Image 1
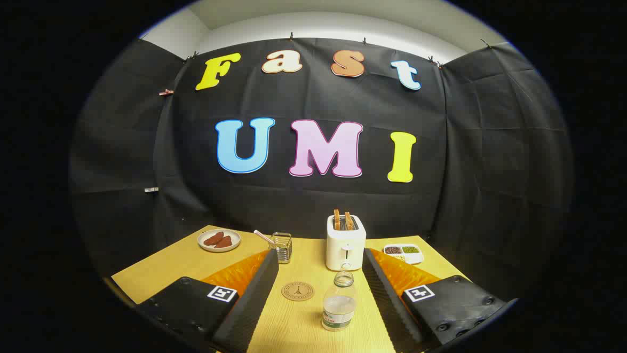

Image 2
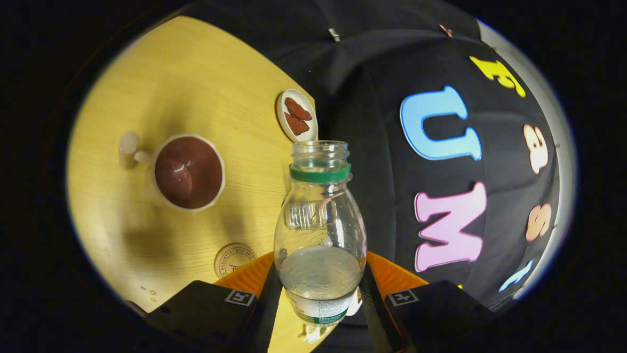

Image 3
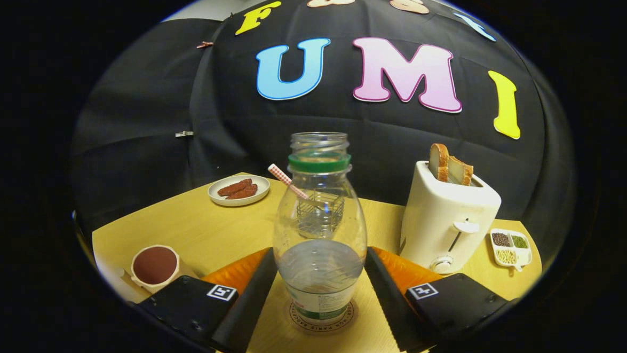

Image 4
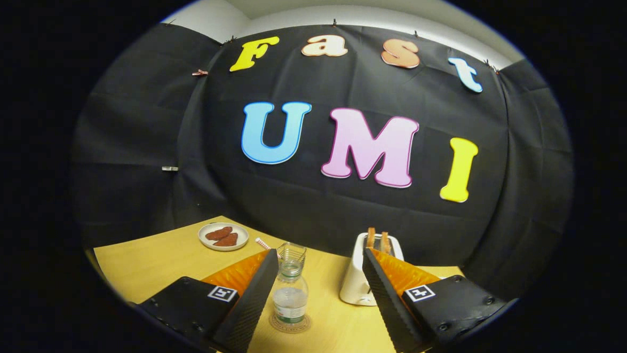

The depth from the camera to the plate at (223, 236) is 56.9 cm.
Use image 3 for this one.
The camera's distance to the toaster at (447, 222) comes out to 16.4 cm.
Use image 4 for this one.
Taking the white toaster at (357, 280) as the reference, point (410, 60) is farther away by 25.0 cm.
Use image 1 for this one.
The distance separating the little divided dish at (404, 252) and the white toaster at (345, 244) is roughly 29.6 cm.
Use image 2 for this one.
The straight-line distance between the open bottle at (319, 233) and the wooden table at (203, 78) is 39.0 cm.
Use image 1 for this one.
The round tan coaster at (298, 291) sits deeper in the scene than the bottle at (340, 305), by 17.8 cm.
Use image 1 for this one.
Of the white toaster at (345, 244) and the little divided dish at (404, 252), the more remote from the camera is the little divided dish.
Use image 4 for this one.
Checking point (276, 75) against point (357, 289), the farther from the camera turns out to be point (276, 75).
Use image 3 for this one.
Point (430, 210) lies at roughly 18.2 cm from the camera.
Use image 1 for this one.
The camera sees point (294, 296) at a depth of 36.4 cm.
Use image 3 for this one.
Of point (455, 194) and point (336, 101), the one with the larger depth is point (336, 101).
